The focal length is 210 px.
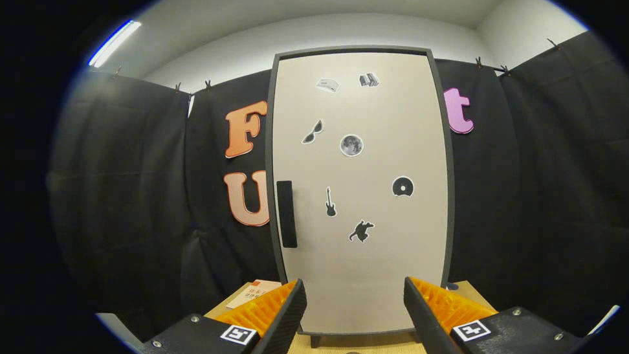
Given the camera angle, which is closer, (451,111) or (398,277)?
(398,277)

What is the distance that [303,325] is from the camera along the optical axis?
16.22 inches

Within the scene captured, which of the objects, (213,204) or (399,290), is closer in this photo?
(399,290)

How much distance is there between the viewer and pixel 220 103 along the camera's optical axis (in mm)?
1188

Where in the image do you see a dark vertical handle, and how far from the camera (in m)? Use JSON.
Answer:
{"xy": [286, 215], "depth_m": 0.381}

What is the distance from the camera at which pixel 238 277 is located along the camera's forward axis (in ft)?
3.59

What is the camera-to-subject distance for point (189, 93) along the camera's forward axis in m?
1.24

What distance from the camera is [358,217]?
383 millimetres

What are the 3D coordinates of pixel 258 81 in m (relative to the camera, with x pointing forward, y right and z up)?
(1.130, -0.359, 0.659)

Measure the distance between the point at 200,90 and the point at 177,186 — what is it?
30.06 inches

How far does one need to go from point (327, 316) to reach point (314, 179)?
37.1cm

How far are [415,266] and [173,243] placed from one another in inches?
51.63

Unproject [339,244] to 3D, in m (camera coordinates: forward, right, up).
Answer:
(0.390, 0.045, -0.149)

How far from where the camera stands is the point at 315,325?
0.41m

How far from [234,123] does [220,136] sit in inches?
4.88

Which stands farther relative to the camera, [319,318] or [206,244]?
[206,244]

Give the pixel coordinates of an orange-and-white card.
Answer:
[253, 293]

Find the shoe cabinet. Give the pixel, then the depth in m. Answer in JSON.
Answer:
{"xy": [362, 263], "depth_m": 0.380}

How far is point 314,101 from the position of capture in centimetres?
41.1

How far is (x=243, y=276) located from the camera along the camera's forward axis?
1.10 m
